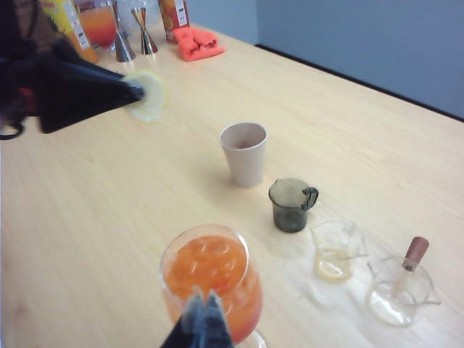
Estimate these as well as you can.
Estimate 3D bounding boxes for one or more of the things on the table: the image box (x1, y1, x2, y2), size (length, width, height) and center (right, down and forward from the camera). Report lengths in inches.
1. gray measuring cup: [269, 178, 318, 233], [2.4, 2.4, 2.5], [3.4, 1.9, 19.0] in

